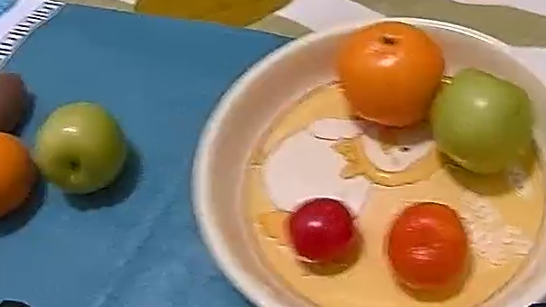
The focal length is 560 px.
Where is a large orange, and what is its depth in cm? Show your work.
Pixel: (389, 63)
Opposite edges: (339, 52), (437, 91)
Apparent span = sqrt((437 - 339)^2 + (91 - 52)^2) = 105 px
Actual span: about 5.6 cm
Depth = focal length * actual span / apparent span = 560 * 5.6 / 105 = 29.9 cm
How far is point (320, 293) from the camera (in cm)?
25.9
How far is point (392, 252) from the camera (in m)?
0.240
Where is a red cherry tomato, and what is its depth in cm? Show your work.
Pixel: (324, 227)
Opposite edges: (290, 237), (355, 224)
Apparent span = sqrt((355 - 290)^2 + (237 - 224)^2) = 66 px
Actual span: about 3.1 cm
Depth = focal length * actual span / apparent span = 560 * 3.1 / 66 = 26.3 cm
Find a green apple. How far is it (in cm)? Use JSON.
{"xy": [78, 144], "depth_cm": 30.0}
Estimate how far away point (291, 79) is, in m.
0.329
